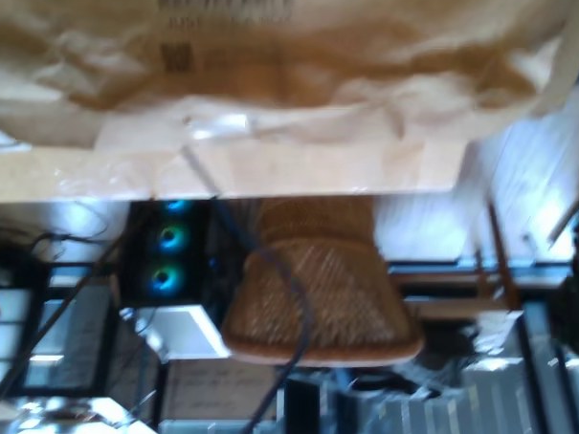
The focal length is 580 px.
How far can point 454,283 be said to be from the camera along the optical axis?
231.5 centimetres

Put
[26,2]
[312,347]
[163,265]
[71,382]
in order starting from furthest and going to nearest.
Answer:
[71,382] → [163,265] → [312,347] → [26,2]

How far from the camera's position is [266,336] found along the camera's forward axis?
1.42m

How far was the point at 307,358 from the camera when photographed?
1.37 metres

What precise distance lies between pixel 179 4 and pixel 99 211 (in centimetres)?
194.8

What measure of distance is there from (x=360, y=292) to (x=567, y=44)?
1132mm

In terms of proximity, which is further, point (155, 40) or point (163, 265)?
point (163, 265)

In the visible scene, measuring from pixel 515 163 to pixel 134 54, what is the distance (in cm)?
167.5

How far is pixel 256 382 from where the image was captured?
2.48m

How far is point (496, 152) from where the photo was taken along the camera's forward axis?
1.83 m

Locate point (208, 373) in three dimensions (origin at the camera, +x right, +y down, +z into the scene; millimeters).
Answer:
(-349, 670, 2500)

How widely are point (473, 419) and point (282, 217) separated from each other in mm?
1959

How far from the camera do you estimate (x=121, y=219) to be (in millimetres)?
2283

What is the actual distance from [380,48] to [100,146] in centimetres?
25.5

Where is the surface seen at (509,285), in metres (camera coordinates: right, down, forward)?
(0.765, 0.238, 2.040)

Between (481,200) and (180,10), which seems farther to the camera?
(481,200)

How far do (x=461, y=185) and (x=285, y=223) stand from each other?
0.67m

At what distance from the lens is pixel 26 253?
2532mm

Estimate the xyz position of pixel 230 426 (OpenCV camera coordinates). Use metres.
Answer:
(-0.249, 0.882, 2.455)

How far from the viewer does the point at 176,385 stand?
247.7cm

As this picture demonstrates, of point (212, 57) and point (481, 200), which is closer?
point (212, 57)

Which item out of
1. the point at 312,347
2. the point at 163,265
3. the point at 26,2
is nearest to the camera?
the point at 26,2

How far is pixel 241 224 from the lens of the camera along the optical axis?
7.348 ft
